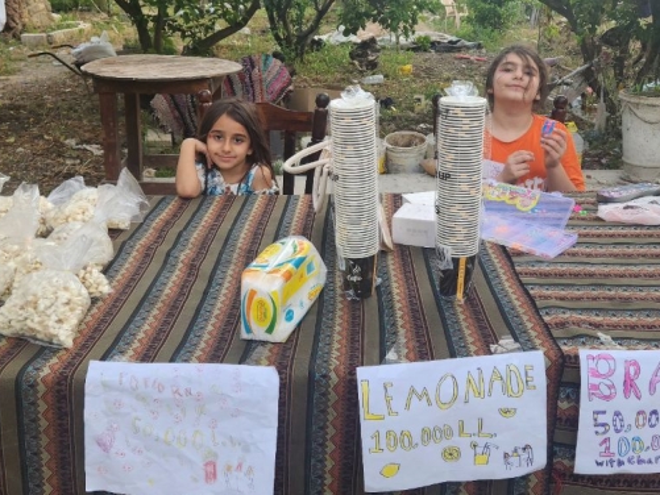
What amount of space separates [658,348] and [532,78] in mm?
1325

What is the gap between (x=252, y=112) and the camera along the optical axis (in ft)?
8.14

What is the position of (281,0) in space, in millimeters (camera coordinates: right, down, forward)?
(-482, -2452, 7393)

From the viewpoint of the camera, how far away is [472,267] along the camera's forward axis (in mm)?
1576

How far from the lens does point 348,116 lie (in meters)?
1.40

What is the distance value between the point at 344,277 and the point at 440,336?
0.26 meters

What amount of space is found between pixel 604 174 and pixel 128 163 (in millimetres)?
3148

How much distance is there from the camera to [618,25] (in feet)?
19.3

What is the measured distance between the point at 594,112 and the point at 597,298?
5546mm

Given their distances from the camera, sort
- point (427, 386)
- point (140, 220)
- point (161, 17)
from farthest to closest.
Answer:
1. point (161, 17)
2. point (140, 220)
3. point (427, 386)

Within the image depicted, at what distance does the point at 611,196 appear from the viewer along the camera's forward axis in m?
2.22

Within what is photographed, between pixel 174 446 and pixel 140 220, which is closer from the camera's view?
pixel 174 446

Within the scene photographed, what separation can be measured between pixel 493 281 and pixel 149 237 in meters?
0.92

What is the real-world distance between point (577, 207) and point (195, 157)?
1.23m

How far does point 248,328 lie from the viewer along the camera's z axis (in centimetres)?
143

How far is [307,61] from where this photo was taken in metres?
8.32

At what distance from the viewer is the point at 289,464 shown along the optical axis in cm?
140

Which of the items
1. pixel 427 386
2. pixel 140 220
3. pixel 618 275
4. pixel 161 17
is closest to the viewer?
pixel 427 386

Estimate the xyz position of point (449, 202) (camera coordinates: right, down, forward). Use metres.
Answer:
(0.24, -0.09, 1.47)

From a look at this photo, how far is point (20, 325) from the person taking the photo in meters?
1.45

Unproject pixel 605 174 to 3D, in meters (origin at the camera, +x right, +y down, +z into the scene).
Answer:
(1.91, -0.51, 5.08)

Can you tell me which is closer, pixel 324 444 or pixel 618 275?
pixel 324 444

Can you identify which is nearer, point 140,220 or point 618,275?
point 618,275
